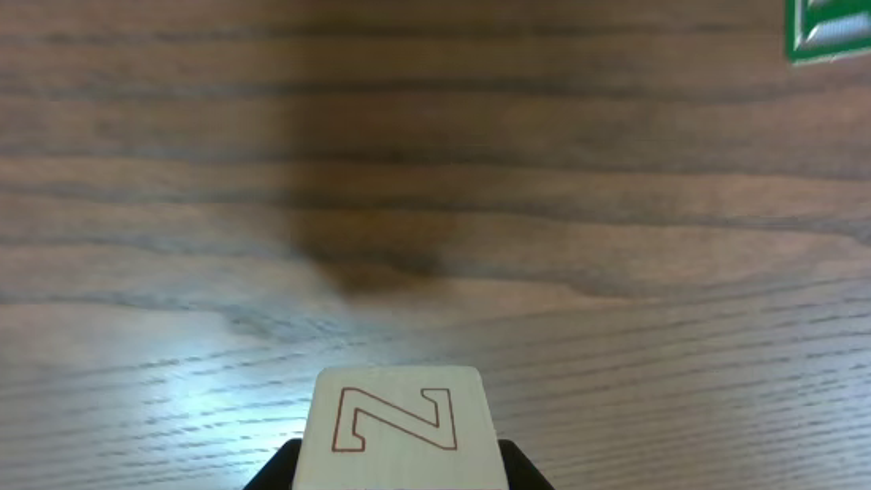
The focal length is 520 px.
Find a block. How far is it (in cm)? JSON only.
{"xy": [400, 482], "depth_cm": 7.1}
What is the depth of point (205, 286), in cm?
13.0
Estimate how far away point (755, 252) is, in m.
0.144
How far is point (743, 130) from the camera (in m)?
0.134
